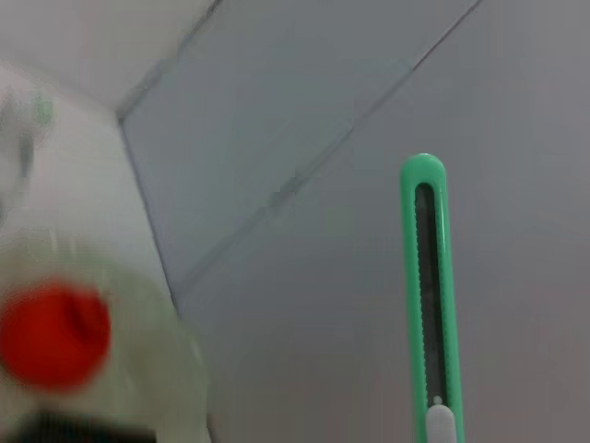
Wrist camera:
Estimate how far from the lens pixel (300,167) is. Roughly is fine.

58 cm.

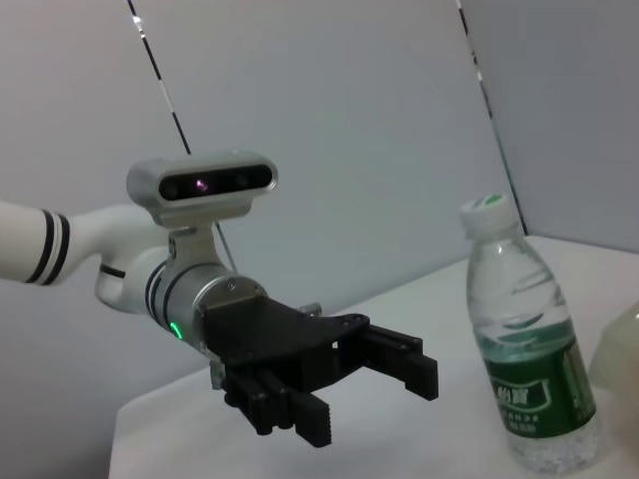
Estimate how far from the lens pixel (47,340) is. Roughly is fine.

80 cm.

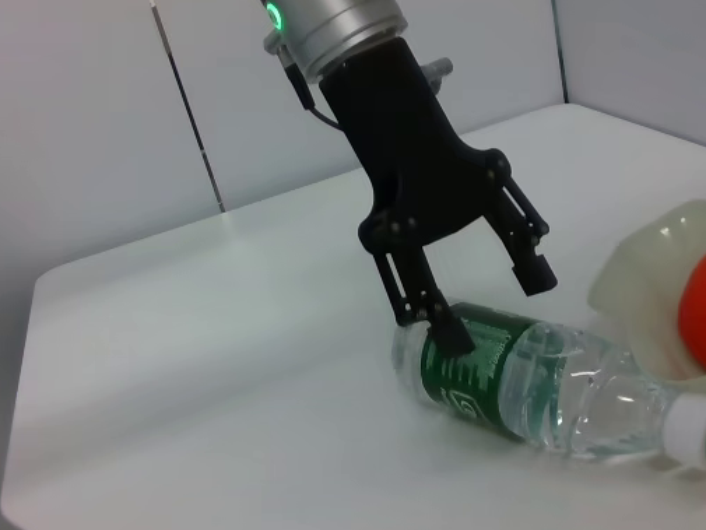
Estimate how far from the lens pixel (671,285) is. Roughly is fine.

48 cm.

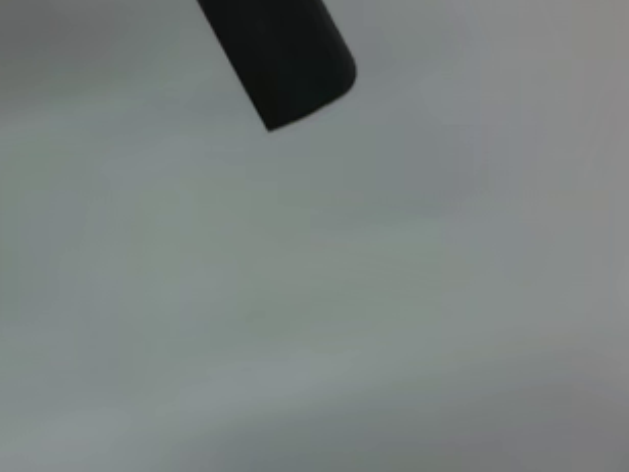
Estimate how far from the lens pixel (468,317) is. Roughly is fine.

22 cm.

